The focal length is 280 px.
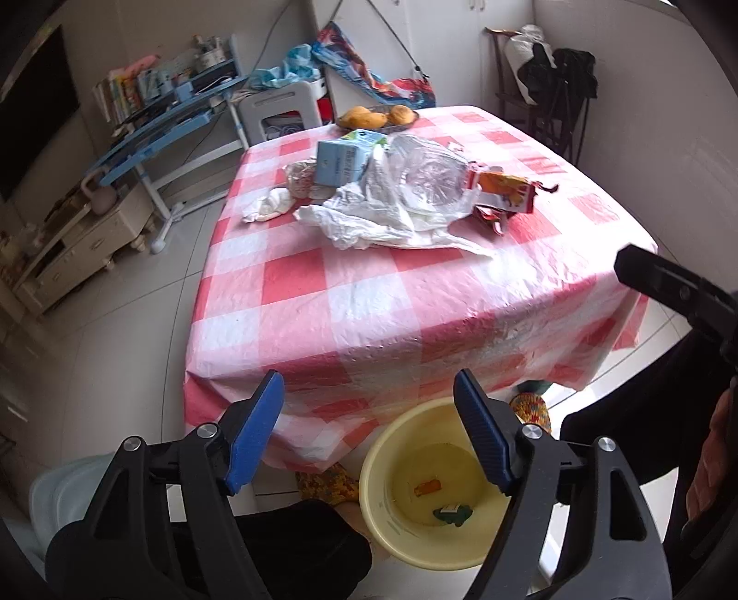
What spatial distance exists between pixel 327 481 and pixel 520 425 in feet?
1.493

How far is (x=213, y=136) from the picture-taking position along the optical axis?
44.74 inches

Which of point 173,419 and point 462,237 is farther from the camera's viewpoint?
point 173,419

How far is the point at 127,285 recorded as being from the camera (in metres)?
1.005

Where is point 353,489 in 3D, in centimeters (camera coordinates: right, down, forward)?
(-2.3, 31.7, 39.9)

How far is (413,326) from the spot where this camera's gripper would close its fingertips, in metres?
0.066

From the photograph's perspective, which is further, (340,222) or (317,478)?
(317,478)

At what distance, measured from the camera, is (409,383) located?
0.252 metres

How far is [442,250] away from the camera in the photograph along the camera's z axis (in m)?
0.229

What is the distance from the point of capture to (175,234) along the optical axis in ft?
3.845

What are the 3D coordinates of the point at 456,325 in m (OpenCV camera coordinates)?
(0.061, 0.017, 0.186)

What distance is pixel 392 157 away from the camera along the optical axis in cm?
22.5

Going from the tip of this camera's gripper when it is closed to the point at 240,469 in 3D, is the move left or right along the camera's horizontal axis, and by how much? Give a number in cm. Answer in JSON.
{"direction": "left", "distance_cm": 3.6}

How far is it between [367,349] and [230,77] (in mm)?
1397

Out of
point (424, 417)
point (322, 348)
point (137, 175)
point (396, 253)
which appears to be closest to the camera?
point (322, 348)

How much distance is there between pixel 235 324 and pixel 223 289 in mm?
48

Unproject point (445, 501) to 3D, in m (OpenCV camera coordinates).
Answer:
(0.141, 0.363, 0.405)

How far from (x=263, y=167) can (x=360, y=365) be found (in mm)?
363

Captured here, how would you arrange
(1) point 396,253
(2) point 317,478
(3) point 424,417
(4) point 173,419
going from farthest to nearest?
(4) point 173,419, (2) point 317,478, (3) point 424,417, (1) point 396,253

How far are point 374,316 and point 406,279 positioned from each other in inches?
1.58

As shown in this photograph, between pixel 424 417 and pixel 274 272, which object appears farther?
pixel 424 417

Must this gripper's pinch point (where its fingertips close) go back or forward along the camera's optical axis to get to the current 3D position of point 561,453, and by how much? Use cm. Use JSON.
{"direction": "back", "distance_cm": 7.3}

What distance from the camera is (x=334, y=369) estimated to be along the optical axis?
0.639 feet

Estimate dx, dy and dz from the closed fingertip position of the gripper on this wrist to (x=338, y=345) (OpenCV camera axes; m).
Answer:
(-0.018, -0.005, 0.054)

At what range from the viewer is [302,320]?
0.200 m

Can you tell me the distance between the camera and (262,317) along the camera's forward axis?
20.7cm

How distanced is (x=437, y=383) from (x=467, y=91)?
1.486m
